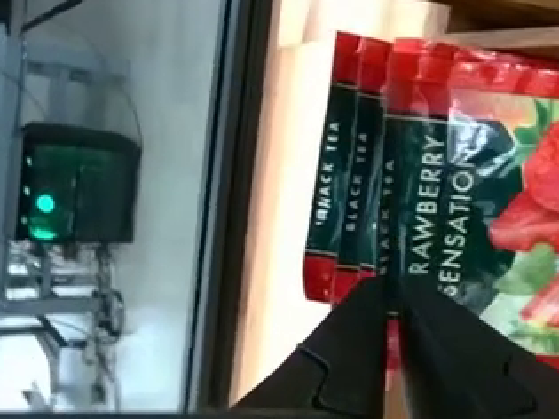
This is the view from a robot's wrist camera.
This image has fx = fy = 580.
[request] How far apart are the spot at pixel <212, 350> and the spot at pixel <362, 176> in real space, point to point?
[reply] approximately 193 millimetres
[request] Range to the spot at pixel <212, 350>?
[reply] approximately 301 millimetres
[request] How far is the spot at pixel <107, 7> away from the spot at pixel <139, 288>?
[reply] approximately 1422 millimetres
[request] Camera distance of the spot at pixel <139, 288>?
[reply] approximately 2379 millimetres
